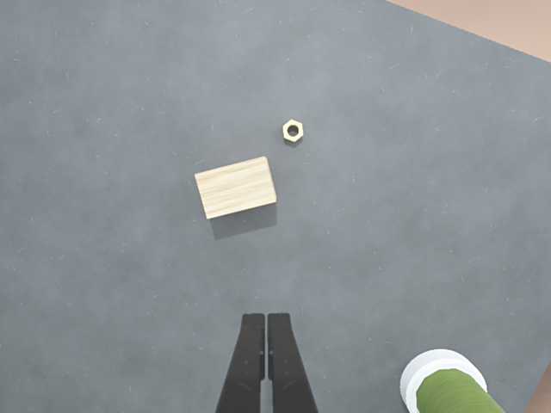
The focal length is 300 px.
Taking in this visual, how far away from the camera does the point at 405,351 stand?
0.348 meters

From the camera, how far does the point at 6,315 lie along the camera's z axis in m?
0.349

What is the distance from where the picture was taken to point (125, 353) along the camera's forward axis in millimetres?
353

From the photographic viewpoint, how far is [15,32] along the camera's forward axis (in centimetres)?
31.0

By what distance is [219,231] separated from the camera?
1.093 ft

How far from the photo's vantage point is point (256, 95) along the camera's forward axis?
31.4cm

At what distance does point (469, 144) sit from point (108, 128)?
387mm

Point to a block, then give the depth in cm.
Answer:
(236, 187), 28.2 cm

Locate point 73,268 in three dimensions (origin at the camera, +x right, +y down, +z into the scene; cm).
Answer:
(-23.1, 7.1, 34.1)

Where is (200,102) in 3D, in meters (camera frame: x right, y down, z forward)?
(-0.080, -0.110, 0.316)

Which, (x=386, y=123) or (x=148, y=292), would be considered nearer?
(x=386, y=123)

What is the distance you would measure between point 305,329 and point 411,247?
153mm

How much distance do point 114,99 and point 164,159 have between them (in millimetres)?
81

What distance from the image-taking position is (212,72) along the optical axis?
0.312 meters

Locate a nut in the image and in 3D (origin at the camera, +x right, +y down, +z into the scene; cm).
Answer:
[297, 126], at (2.3, -8.3, 30.8)

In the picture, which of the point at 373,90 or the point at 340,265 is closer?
the point at 373,90

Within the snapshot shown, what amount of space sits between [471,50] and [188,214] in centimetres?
34.3

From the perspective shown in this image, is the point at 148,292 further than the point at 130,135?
Yes

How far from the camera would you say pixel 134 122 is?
1.048ft
